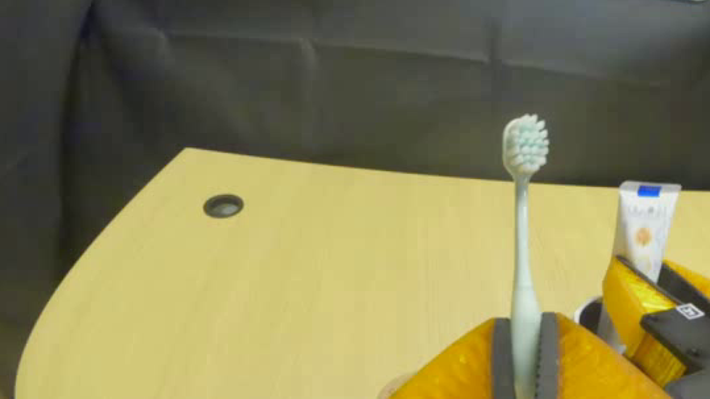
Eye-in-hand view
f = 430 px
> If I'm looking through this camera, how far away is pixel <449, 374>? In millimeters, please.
105mm
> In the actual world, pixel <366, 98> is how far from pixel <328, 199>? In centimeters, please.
24.5cm
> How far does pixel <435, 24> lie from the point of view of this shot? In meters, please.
0.669m
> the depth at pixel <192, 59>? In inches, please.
30.0in
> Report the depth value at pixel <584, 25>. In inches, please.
24.0in
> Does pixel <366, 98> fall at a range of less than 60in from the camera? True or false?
true
